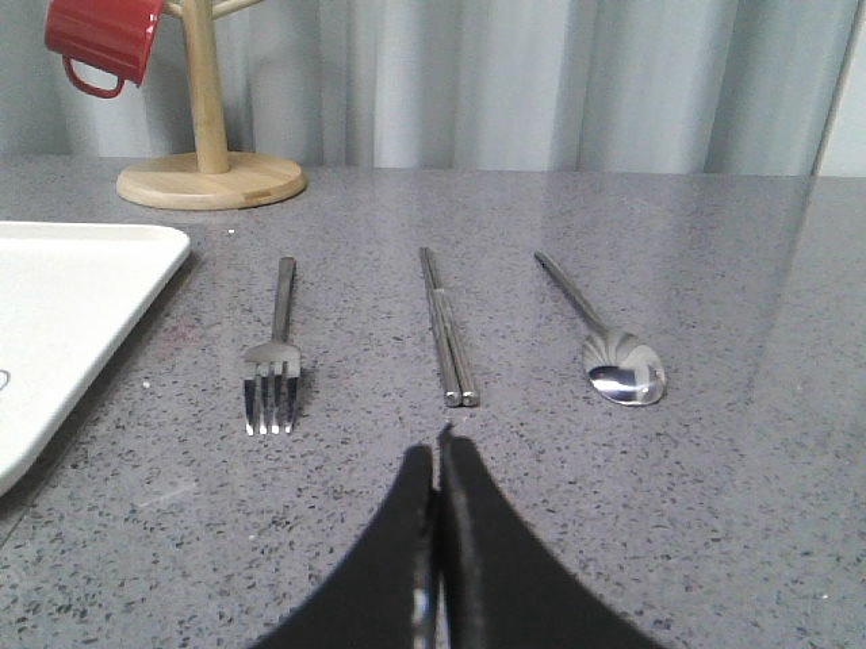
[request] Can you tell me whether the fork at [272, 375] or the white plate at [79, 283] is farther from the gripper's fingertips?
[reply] the white plate
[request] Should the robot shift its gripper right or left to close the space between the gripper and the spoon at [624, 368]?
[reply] right
